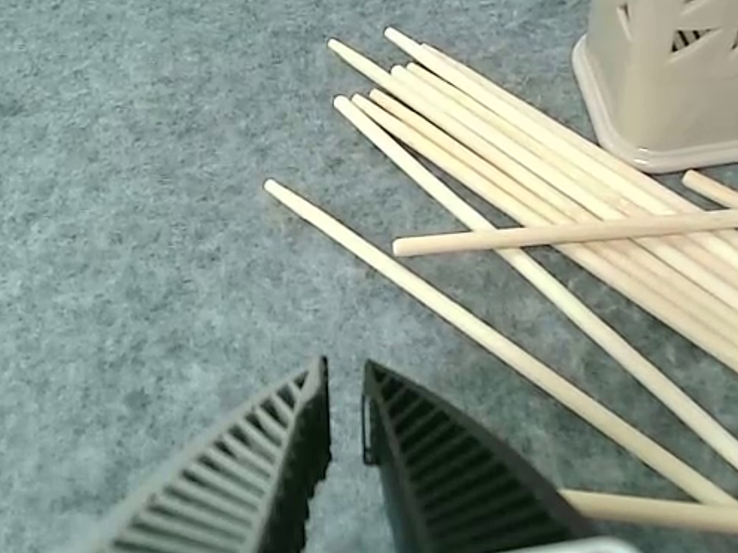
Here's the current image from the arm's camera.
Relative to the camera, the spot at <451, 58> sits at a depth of 0.241 meters.
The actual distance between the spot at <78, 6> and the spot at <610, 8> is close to 0.217 meters.
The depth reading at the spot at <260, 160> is 0.231 meters.
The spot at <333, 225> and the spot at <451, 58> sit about 0.081 meters from each other.
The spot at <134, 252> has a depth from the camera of 0.219 meters.
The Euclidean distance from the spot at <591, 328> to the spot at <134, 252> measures 0.142 meters.
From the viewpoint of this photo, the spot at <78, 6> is 0.286 meters away.
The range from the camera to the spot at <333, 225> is 0.211 meters.
